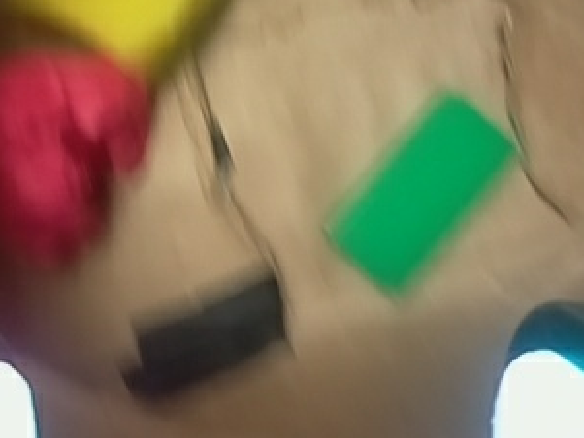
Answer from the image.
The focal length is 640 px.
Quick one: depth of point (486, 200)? About 8 inches
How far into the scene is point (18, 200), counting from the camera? About 7 inches
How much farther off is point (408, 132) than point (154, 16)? About 1 inch
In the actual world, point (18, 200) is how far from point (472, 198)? About 5 inches
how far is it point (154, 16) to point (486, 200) About 5 inches
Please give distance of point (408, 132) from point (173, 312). About 4 inches
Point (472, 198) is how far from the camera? About 8 inches
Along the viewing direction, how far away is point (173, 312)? About 8 inches
